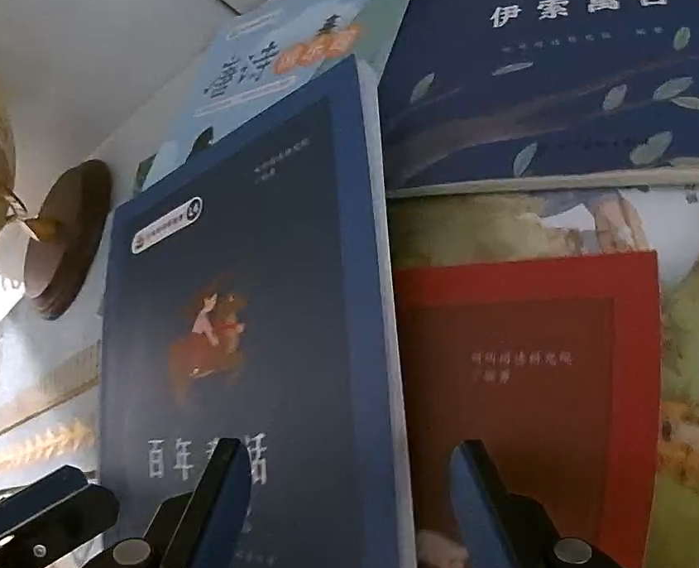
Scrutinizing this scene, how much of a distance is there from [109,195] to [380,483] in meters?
0.326

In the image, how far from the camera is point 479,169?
15.6 cm

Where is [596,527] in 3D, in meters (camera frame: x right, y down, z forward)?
(0.061, 0.058, 0.104)

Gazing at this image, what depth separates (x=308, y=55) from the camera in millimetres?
230

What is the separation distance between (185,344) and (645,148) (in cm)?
17.5

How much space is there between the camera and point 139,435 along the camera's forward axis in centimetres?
20.0

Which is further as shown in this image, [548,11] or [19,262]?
[19,262]

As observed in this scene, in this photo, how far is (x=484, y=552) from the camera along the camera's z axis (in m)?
0.085

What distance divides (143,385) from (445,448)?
13.6cm

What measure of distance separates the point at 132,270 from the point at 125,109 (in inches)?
9.17

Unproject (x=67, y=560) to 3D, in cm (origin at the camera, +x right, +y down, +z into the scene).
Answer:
(-18.8, 17.9, 26.4)

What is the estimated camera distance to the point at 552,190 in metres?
0.147

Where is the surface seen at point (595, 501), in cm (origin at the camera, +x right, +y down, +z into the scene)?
(6.0, 5.2, 10.6)

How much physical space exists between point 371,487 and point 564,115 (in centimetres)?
12.6

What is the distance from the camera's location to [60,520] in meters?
0.154

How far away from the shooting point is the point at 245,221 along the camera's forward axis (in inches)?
7.37

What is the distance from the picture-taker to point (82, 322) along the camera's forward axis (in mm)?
333

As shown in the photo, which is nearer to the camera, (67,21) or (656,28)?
(656,28)

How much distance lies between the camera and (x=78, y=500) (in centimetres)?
16.3

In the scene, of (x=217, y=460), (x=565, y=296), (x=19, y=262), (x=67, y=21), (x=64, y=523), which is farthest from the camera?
(x=19, y=262)

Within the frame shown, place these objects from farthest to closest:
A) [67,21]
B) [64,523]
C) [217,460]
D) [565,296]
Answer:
[67,21] > [64,523] > [565,296] > [217,460]

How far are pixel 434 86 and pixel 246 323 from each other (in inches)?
4.37

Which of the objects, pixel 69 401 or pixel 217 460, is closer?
pixel 217 460
